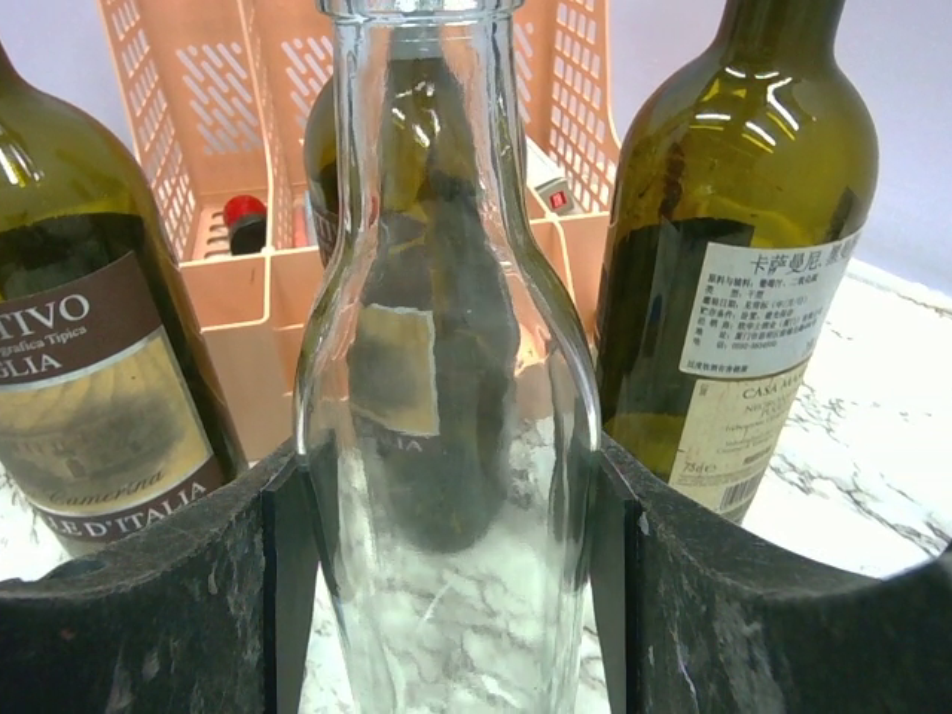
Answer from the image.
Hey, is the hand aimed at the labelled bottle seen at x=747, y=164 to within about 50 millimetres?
no
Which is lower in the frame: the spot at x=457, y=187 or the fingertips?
The fingertips are lower in the frame.
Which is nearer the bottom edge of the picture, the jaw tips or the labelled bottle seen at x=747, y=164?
The jaw tips are nearer the bottom of the picture than the labelled bottle seen at x=747, y=164.
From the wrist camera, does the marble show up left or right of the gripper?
Going by the photo, right.
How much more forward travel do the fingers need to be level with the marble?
149 millimetres from the fingertips.
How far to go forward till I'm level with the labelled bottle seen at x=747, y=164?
64 millimetres.
